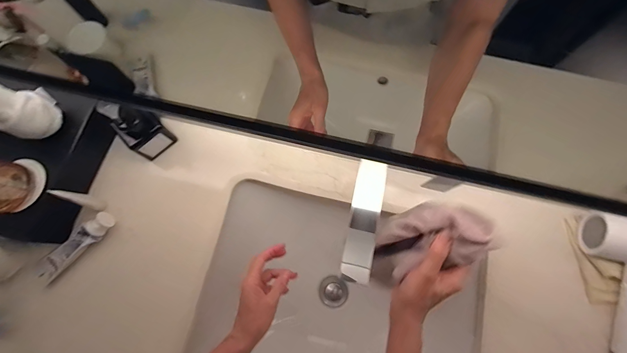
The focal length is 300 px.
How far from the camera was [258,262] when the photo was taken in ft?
1.496

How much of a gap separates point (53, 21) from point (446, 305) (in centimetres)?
97.3

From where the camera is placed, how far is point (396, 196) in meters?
0.585

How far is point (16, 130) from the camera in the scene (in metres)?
0.438

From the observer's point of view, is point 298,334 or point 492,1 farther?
point 298,334

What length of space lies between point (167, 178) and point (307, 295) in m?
0.370

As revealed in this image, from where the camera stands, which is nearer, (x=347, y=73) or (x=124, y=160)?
(x=124, y=160)

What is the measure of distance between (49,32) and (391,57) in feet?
2.178

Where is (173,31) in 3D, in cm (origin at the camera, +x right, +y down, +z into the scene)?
(-28.8, -29.8, 60.6)

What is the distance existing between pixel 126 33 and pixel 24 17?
255mm

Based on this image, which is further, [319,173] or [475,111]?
[475,111]

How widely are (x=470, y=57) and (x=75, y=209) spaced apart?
0.688 metres

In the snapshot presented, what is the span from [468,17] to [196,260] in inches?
23.02

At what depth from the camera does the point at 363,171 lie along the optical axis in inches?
15.19

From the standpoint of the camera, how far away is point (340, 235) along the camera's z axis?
2.081ft

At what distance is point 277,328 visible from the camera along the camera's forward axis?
1.900ft

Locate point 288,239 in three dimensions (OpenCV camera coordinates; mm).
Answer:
(-51, 130, 611)

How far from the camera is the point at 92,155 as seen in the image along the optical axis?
0.530 metres

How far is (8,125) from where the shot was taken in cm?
42.3

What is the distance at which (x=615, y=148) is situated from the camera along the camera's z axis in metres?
0.549

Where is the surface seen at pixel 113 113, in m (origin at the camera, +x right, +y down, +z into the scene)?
(-0.289, -0.091, 0.426)
